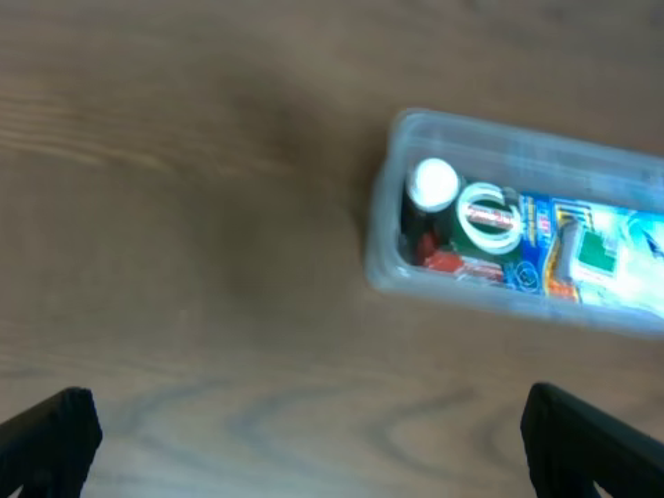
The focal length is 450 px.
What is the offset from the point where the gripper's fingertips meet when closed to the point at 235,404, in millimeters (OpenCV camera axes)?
(-71, 93, 266)

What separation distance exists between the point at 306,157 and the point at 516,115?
0.24 meters

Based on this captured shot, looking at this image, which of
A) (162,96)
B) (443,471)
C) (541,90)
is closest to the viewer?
(443,471)

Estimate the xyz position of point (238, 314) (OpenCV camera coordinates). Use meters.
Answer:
(-0.080, 0.056, 0.380)

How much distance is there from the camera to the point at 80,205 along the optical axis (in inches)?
14.87

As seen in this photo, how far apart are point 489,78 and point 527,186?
14.4cm

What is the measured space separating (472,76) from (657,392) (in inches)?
14.11

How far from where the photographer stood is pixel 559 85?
1.693 feet

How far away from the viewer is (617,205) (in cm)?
44.6

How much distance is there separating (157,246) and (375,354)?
0.695ft

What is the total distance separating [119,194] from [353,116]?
23.6 cm

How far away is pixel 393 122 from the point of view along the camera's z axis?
461 millimetres

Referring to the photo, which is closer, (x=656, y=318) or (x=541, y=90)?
(x=656, y=318)

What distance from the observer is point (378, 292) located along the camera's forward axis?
0.41 m

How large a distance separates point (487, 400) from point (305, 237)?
216mm

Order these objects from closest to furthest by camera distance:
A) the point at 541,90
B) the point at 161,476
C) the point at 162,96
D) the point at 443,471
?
the point at 161,476 < the point at 443,471 < the point at 162,96 < the point at 541,90

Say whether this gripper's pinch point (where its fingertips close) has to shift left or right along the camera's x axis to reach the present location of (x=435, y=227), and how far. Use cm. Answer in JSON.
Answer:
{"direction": "right", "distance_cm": 9.4}

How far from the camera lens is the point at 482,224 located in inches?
14.48

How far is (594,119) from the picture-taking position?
1.680ft

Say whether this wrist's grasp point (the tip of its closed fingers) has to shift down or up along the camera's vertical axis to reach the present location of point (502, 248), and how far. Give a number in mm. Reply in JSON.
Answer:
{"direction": "up", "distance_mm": 34}

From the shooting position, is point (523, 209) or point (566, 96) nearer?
point (523, 209)

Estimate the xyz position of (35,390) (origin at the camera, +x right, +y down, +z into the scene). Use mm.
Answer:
(-233, 111, 334)

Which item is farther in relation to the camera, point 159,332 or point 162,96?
point 162,96

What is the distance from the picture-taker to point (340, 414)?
0.38 metres

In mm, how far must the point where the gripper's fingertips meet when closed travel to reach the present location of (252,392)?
290

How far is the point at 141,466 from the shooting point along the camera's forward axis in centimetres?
33.5

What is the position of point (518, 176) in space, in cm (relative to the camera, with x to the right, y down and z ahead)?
(16.7, -6.6, 41.8)
